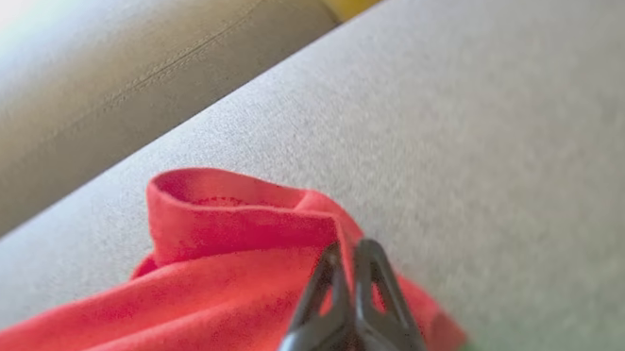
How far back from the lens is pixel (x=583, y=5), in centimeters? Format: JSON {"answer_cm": 19.8}
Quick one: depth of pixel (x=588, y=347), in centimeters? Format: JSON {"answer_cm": 10.9}
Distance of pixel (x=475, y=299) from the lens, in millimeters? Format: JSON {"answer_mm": 131}
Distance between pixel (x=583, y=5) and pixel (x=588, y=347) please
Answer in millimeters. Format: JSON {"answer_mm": 156}
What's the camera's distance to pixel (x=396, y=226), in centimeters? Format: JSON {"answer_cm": 16.0}
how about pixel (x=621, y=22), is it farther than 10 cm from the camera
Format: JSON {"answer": true}
